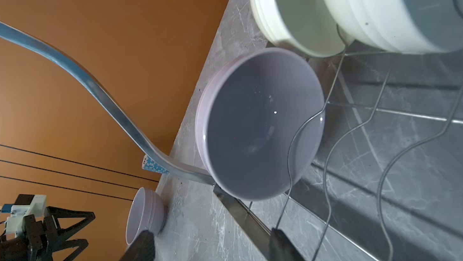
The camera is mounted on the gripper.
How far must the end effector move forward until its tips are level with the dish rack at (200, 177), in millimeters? roughly 116 millimeters
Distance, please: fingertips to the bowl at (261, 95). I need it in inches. roughly 5.4 inches
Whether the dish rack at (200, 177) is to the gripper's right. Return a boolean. false
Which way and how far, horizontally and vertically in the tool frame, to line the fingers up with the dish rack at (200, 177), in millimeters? left by 14 millimeters, down by 66 millimeters
